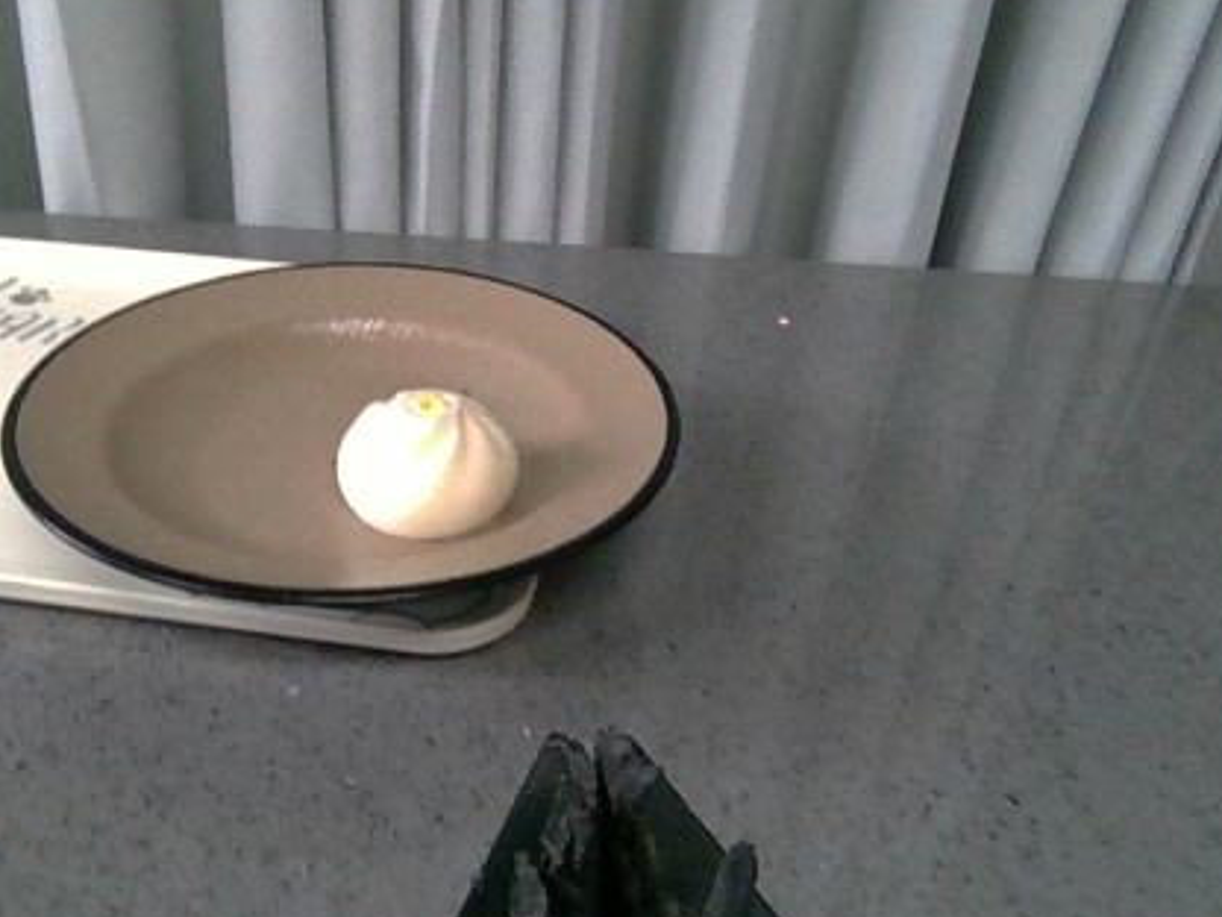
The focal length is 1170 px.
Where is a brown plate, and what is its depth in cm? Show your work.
Pixel: (177, 436)
Endpoints: (4, 433), (677, 433)
Span in pixels = 677 - 4 = 673 px
Physical span ~ 21.8 cm
Depth = focal length * physical span / span in pixels = 1170 * 21.8 / 673 = 37.9 cm
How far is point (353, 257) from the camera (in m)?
0.649
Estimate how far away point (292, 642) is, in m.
0.369
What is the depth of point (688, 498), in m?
0.453
